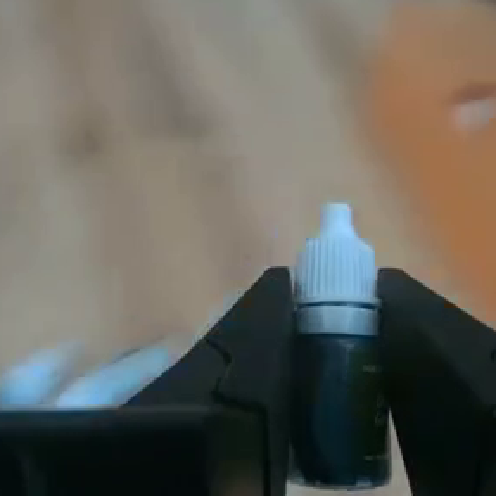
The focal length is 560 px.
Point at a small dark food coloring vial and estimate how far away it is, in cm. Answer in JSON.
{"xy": [337, 400], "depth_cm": 8.7}
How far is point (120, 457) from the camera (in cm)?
3.6
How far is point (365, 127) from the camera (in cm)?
34.6
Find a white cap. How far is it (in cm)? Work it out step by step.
Location: (334, 270)
Edge pixels: (301, 254), (374, 254)
Span in pixels = 374 − 301 = 73 px
True span ≈ 1.3 cm
Depth = focal length × true span ÷ span in pixels = 560 × 1.3 ÷ 73 = 10.0 cm
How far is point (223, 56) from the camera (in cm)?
35.2
